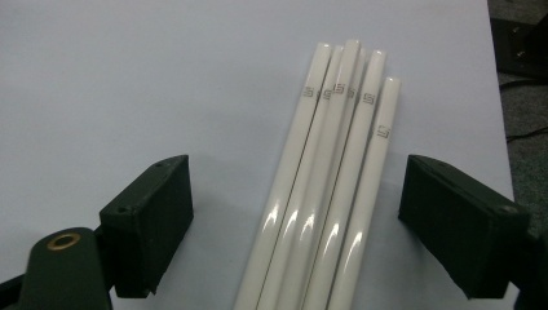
<question>Give the depth of the glossy white round chopsticks at (x=323, y=194) relative to the camera.
[A] 9.8 cm
[B] 19.6 cm</question>
<answer>A</answer>
<question>What is the distance between the spot at pixel (x=106, y=200) and the glossy white round chopsticks at (x=323, y=194), measured point to point?
[A] 2.3 cm
[B] 8.0 cm
[C] 4.3 cm</question>
<answer>B</answer>
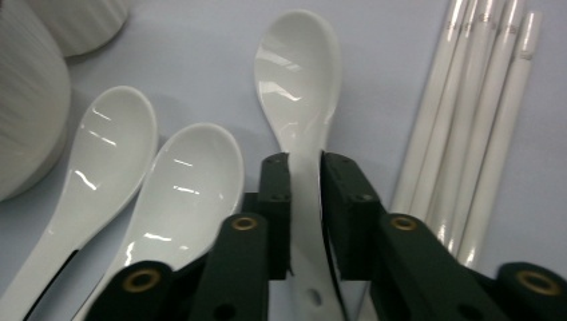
<question>Give the depth of the spoon at (x=298, y=80) relative to the camera.
[A] 6.3 cm
[B] 12.2 cm
[C] 3.3 cm</question>
<answer>B</answer>
<question>What is the distance between the spot at pixel (x=112, y=36) and the spoon at (x=298, y=80), measured point to point?
[A] 13.4 cm
[B] 8.7 cm
[C] 20.5 cm
[D] 31.6 cm</question>
<answer>A</answer>
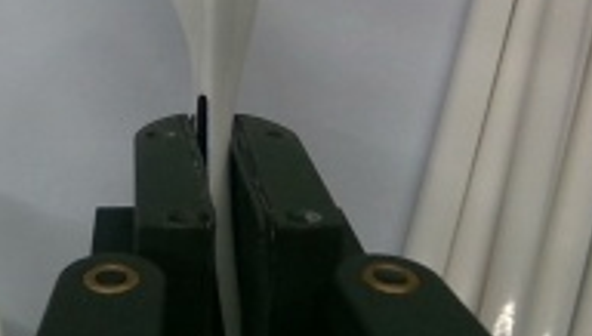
<question>Give the depth of the spot at pixel (x=433, y=217) relative to the camera.
[A] 12.5 cm
[B] 6.4 cm</question>
<answer>A</answer>
<question>What is the distance between the spot at pixel (x=282, y=263) and the spot at pixel (x=433, y=217), measured point to point?
[A] 1.5 cm
[B] 2.9 cm
[C] 5.6 cm</question>
<answer>C</answer>
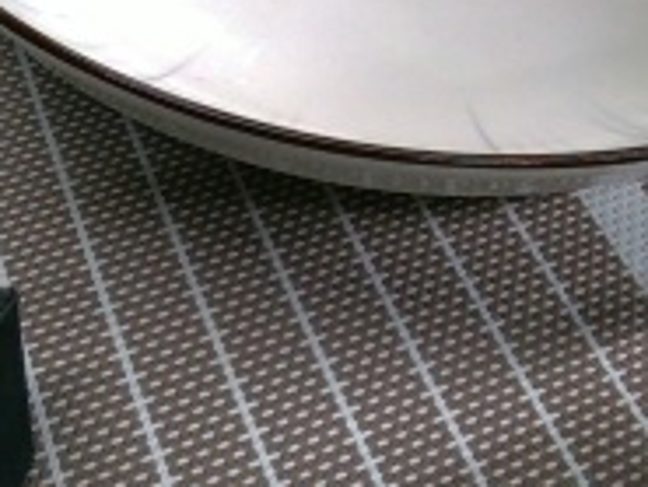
<question>Give the depth of the spot at pixel (x=618, y=453) relative to the camera.
[A] 15.3 cm
[B] 10.3 cm</question>
<answer>B</answer>
<question>What is the distance between the plate at (x=383, y=96) and the spot at pixel (x=614, y=229), measured point to point?
[A] 4.2 cm
[B] 2.3 cm</question>
<answer>A</answer>
